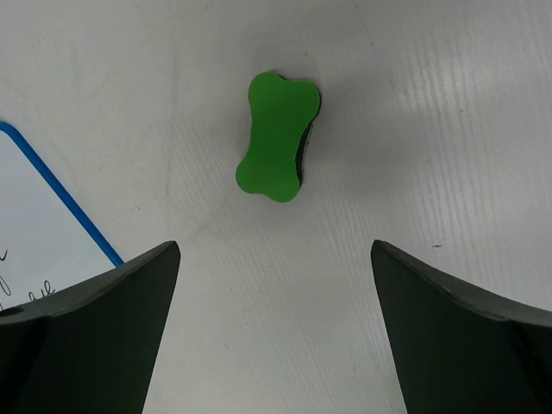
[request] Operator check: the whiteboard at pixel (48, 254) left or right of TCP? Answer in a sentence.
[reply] Relative to the end effector, the whiteboard at pixel (48, 254) falls on the left.
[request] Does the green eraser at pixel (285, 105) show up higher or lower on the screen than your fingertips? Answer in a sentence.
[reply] In the picture, the green eraser at pixel (285, 105) appears higher than the fingertips.
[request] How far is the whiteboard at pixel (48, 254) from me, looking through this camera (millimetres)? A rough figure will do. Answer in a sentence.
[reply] Measured from the camera, the whiteboard at pixel (48, 254) is 300 mm away.
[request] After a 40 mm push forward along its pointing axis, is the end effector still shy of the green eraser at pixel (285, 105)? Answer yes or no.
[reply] Yes
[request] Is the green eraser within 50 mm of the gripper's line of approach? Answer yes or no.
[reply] Yes
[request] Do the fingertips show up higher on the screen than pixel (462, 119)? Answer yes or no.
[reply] No.
